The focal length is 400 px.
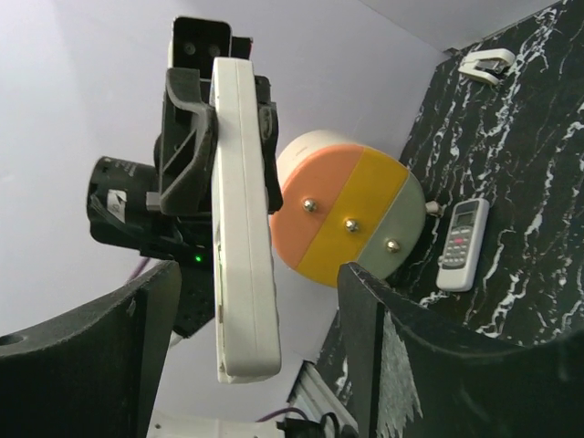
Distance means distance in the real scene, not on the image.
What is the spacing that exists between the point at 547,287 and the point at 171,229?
394mm

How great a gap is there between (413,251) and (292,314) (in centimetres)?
29.1

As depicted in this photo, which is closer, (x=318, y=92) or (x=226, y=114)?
(x=226, y=114)

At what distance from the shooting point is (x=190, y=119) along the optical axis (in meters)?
0.23

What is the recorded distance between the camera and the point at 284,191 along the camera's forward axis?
584 millimetres

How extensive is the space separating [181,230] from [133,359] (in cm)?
23.9

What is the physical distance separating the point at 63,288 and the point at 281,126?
514 millimetres

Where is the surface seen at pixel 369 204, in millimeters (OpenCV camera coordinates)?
(115, -21, 601)

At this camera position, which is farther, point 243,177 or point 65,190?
point 65,190

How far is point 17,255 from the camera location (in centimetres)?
67.8

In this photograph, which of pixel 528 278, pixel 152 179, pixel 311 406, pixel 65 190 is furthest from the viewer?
pixel 311 406

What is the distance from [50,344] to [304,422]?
1.705 ft

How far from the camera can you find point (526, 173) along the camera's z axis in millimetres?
520

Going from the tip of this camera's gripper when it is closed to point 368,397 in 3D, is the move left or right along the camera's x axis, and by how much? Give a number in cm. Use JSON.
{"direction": "right", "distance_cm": 3.4}

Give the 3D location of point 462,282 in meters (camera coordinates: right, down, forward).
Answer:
(0.221, 0.083, 0.522)

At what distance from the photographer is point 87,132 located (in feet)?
2.30

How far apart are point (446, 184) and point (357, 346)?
0.61 meters

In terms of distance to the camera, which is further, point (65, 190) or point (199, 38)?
point (65, 190)

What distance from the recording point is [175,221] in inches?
12.92

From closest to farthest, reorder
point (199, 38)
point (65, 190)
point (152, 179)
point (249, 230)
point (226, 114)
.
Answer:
1. point (249, 230)
2. point (226, 114)
3. point (199, 38)
4. point (152, 179)
5. point (65, 190)

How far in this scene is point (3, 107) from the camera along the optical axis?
661 mm

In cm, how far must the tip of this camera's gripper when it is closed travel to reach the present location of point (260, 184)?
3.6

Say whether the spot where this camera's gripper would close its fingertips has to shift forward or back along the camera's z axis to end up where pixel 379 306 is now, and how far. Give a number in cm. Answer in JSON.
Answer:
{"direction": "back", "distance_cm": 5.1}

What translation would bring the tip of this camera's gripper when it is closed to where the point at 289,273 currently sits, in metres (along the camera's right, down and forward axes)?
(0.008, 0.092, 0.662)

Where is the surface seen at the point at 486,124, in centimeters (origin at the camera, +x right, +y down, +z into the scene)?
(30.8, -15.0, 63.8)

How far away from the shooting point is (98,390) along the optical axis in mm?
80

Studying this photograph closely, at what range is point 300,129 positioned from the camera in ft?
2.65
